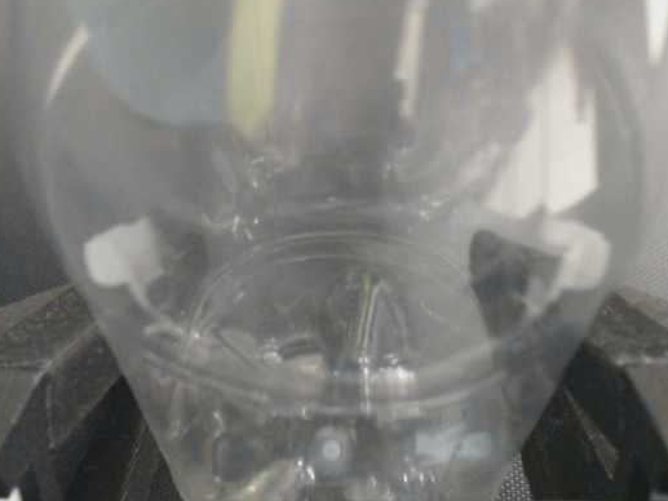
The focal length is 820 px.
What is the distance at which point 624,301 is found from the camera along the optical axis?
10.0cm

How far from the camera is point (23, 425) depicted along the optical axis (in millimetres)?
78

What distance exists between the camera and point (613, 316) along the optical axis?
96 mm

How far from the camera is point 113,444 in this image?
0.356 ft

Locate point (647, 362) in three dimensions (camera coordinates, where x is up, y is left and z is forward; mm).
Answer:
(-11, -32, 83)

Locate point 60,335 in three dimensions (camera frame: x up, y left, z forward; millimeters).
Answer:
(-9, 30, 91)

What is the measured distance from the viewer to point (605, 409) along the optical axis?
88 mm

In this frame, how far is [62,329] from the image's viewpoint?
9.3 cm

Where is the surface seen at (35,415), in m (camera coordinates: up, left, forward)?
(-0.016, 0.029, 0.081)

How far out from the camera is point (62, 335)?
0.091m

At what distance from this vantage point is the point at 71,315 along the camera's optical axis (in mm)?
98

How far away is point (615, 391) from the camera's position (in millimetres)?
85
